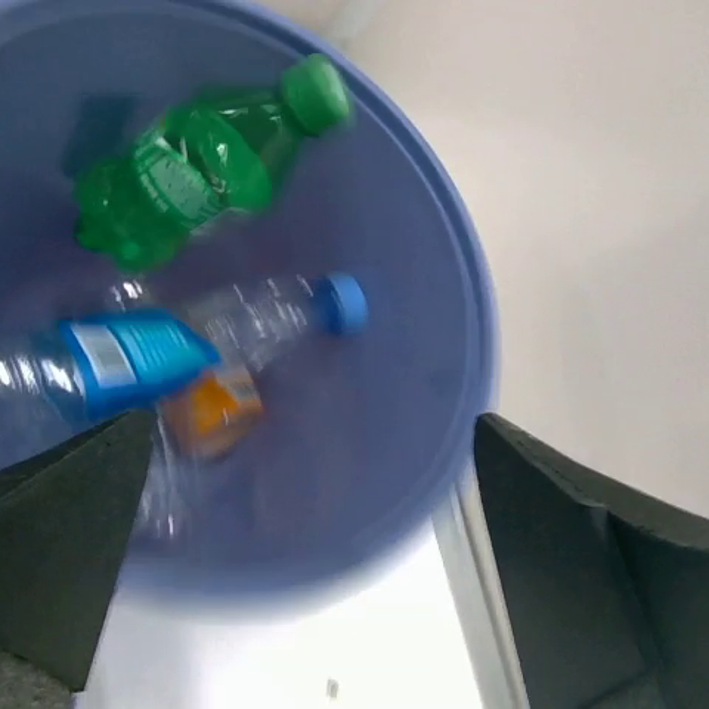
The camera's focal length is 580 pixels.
(1) Starting a slow upward pan at the bottom of the picture, which would a viewer see before the other: the green bottle at (216, 155) or the blue-labelled bottle at (25, 390)?
[1] the green bottle
[2] the blue-labelled bottle
Solution: 2
(2) If a grasp were aimed at the exact centre of this view, on which side of the green bottle at (216, 155) would the gripper close, left or right?
[1] right
[2] left
Solution: 1
(3) Which side of the blue-labelled bottle at (25, 390) would I tap, left or right as seen in the image, to move it closer to the green bottle at (216, 155)?
[1] right
[2] left
Solution: 2
(4) With the picture turned half a revolution, where would the gripper lie relative to the blue-labelled bottle at (25, 390), right or left?
[1] left
[2] right
Solution: 1
